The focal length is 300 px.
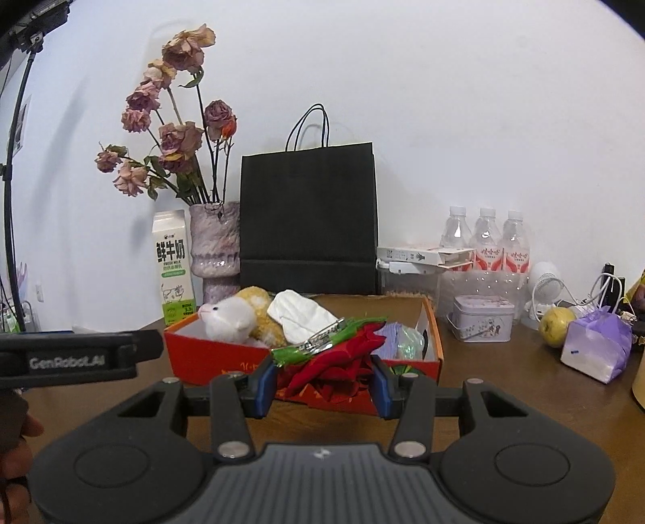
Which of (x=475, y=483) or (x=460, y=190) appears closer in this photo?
(x=475, y=483)

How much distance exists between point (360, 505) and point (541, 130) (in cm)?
71.5

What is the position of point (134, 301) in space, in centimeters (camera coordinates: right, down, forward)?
(-59.2, 3.3, 80.7)

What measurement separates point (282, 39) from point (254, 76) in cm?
12.2

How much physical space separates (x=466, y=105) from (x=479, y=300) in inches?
15.69

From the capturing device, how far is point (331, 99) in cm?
54.3

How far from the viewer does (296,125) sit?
20.45 inches

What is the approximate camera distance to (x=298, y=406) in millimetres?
313

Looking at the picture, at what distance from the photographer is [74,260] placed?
2.829ft

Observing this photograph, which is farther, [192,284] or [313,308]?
[192,284]

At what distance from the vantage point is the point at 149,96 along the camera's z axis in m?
0.375

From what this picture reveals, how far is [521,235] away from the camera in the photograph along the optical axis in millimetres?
483

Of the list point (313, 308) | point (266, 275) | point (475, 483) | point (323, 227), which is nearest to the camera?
point (475, 483)

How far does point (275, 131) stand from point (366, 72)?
242 mm

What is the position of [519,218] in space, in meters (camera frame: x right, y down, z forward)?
(0.380, -0.140, 0.480)

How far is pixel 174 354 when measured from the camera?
0.343m

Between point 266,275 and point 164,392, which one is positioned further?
point 266,275

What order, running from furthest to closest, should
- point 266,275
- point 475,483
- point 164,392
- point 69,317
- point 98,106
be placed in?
point 69,317 > point 98,106 > point 266,275 > point 164,392 > point 475,483

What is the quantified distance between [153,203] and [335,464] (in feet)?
2.803

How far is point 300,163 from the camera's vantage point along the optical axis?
19.26 inches

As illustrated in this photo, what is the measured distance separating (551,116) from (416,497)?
74.1 centimetres

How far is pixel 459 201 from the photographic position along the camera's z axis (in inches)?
21.08

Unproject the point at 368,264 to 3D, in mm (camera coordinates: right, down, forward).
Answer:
(75, -43, 492)
